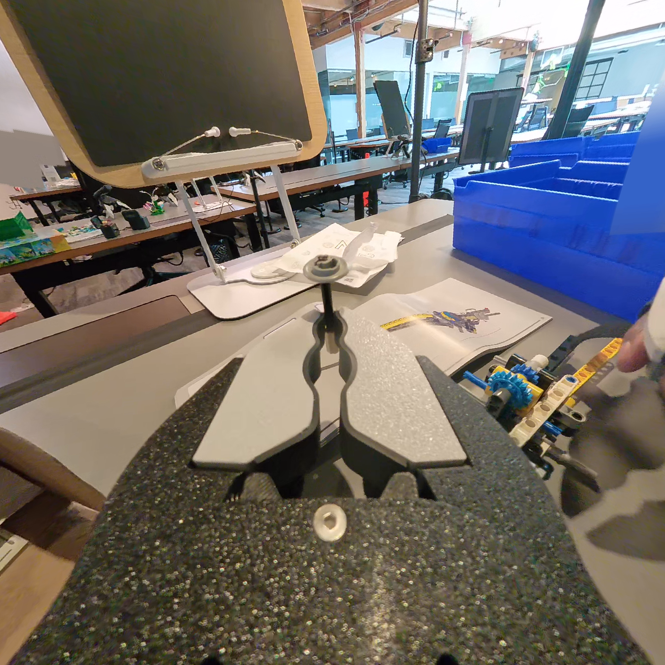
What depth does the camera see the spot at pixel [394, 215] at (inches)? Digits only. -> 26.1
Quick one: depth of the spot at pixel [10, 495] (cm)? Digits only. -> 16.0
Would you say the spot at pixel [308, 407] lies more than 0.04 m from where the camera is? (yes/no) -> Yes
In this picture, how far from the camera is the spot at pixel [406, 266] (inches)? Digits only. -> 16.6
